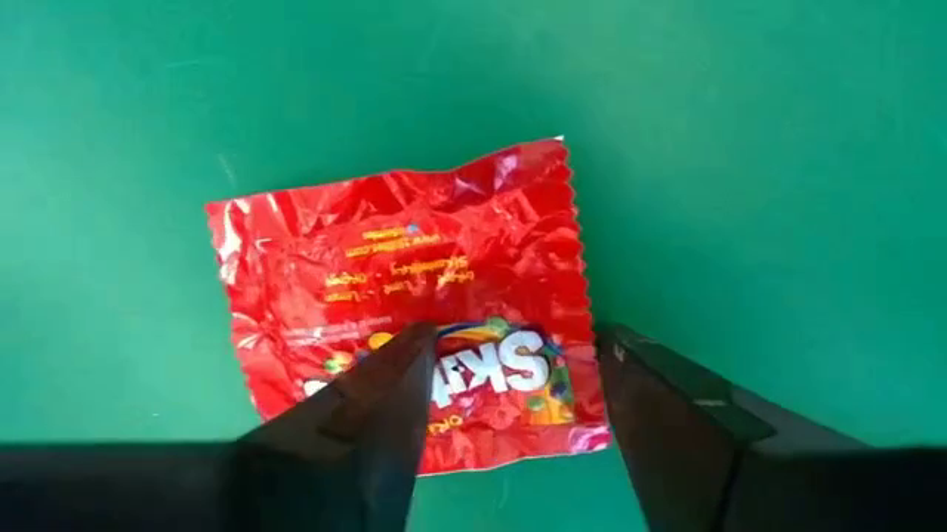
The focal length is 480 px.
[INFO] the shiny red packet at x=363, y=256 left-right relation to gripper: Left.
